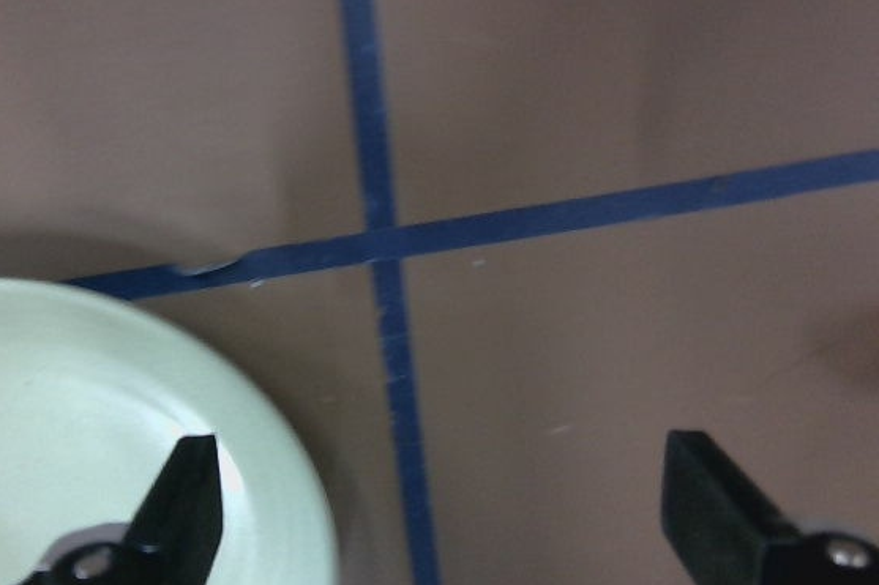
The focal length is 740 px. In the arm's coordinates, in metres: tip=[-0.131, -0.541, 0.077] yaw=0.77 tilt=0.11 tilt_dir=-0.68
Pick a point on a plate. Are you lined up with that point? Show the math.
Plate: at (32, 404)
Where the gripper would land: (425, 318)
Offset right in the image ≈ -0.123 m
Offset up in the image ≈ -0.024 m
Image right, in the arm's axes = (cos(yaw), sin(yaw)) = (cos(0.77), sin(0.77)) = (0.718, 0.696)
Image up, in the arm's axes = (-sin(yaw), cos(yaw)) = (-0.696, 0.718)
Move = offset right × image right + offset up × image up = -0.123 × (0.718, 0.696) + (-0.024) × (-0.696, 0.718) = (-0.072, -0.103) m
New position = tip + move = (-0.131, -0.541) + (-0.072, -0.103) = (-0.203, -0.644) m
Distance to move = √((-0.072)² + (-0.103)²) = 0.126 m
Lined up (within 0.02 m)? 0.126 ≥ 0.02, so no
